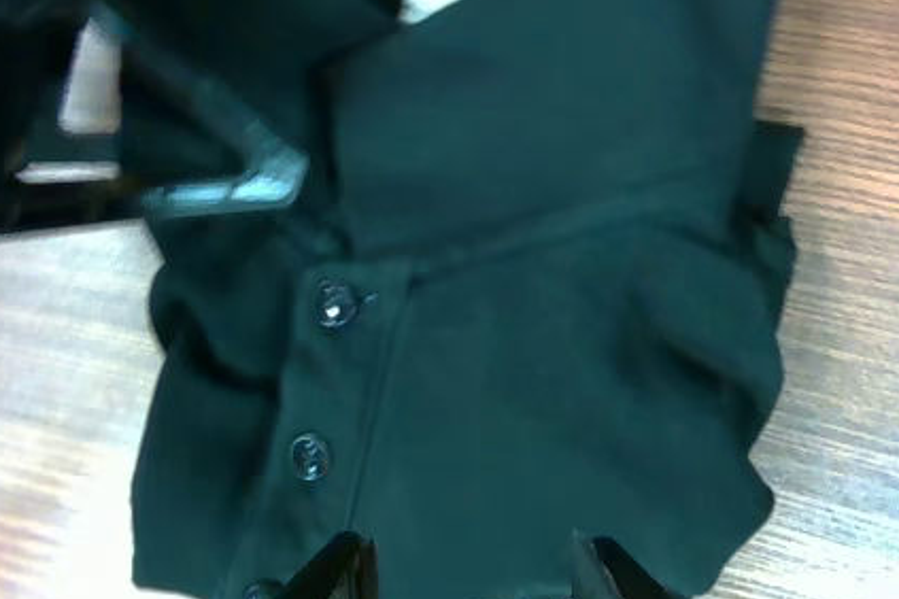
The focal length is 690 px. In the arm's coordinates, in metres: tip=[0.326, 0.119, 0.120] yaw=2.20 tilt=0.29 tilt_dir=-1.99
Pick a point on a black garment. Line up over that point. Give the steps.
Black garment: pixel (472, 377)
Going straight down, the gripper lands at: (526, 382)
Offset right in the image ≈ -0.014 m
Offset up in the image ≈ 0.001 m
Image right, in the arm's axes = (cos(yaw), sin(yaw)) = (cos(2.20), sin(2.20)) = (-0.589, 0.808)
Image up, in the arm's axes = (-sin(yaw), cos(yaw)) = (-0.808, -0.589)
Move = offset right × image right + offset up × image up = -0.014 × (-0.589, 0.808) + 0.001 × (-0.808, -0.589) = (0.007, -0.012) m
Goal = tip + move = (0.326, 0.119) + (0.007, -0.012) = (0.333, 0.107) m
Length of the move = √(0.007² + (-0.012)²) = 0.014 m
Lined up before moving (within 0.02 m)? 0.014 < 0.02, so yes
